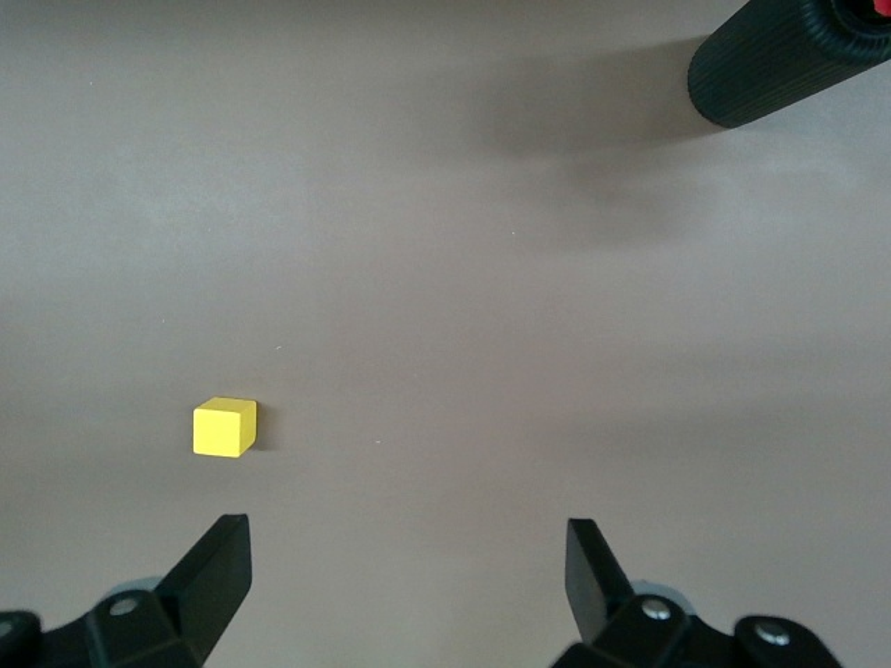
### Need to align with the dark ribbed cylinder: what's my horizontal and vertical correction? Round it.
26 cm to the right / 23 cm up.

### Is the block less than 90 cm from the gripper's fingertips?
Yes.

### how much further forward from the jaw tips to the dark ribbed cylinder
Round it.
26 cm.

